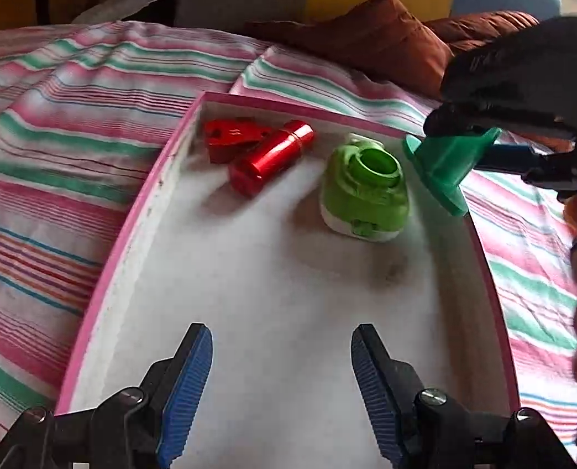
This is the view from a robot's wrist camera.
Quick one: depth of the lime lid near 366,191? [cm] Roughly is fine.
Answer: It's roughly 18 cm from the lens.
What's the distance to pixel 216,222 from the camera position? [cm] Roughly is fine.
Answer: The depth is 19 cm.
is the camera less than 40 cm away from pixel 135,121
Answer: Yes
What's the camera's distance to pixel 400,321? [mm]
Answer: About 170 mm from the camera.
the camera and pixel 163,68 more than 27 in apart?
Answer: No
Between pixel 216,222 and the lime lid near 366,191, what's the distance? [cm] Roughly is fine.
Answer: It comes to 8 cm.
